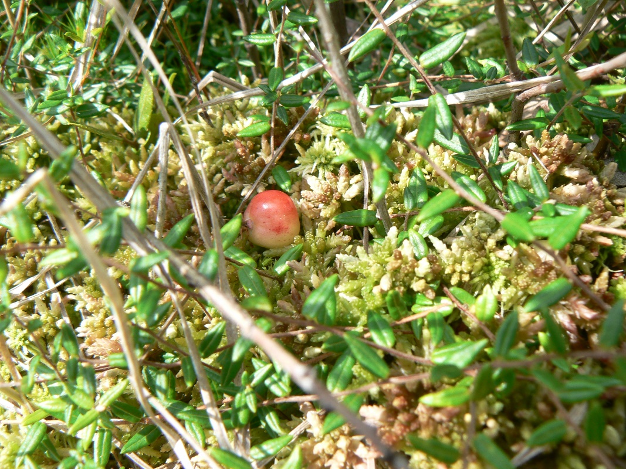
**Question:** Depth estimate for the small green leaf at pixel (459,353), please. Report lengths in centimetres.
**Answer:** It's about 8.4 centimetres away.

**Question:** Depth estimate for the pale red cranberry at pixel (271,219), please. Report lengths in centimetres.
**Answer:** It's about 11.6 centimetres away.

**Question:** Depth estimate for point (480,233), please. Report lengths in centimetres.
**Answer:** It's about 10.8 centimetres away.

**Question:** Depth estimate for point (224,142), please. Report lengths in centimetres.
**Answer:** It's about 14.0 centimetres away.

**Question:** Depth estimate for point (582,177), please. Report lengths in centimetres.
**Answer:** It's about 11.2 centimetres away.

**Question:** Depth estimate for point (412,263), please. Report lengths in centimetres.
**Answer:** It's about 10.3 centimetres away.

